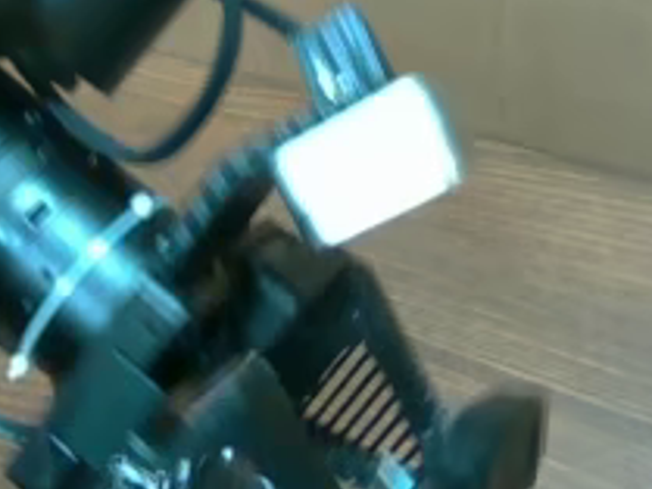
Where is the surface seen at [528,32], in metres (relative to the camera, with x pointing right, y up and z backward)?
(0.117, 0.126, -0.602)

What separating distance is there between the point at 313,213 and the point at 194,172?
0.476m

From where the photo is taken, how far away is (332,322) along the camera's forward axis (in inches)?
11.63

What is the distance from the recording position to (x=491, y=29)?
2.010 feet

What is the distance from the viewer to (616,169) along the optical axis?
649mm

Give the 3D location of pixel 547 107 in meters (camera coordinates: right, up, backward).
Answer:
(0.135, 0.086, -0.639)

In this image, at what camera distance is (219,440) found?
0.660ft

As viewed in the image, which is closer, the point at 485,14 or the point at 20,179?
the point at 20,179

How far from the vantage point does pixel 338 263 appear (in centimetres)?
29.4

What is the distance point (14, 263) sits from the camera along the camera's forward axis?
0.822 ft

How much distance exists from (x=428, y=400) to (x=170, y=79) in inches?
20.30

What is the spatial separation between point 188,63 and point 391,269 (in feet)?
0.862

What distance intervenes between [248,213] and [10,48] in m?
0.076

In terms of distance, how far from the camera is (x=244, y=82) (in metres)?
0.756

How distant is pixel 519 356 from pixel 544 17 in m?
0.193

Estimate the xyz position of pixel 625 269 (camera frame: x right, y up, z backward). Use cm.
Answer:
(16.8, -1.2, -60.2)

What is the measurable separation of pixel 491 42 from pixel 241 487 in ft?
1.840

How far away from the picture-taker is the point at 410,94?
0.743ft

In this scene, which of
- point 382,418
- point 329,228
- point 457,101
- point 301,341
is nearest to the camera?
point 329,228

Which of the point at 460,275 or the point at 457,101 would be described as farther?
the point at 457,101

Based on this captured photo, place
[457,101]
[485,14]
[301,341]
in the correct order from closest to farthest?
[301,341]
[485,14]
[457,101]

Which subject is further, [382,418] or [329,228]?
[382,418]

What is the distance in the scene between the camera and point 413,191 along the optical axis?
231mm
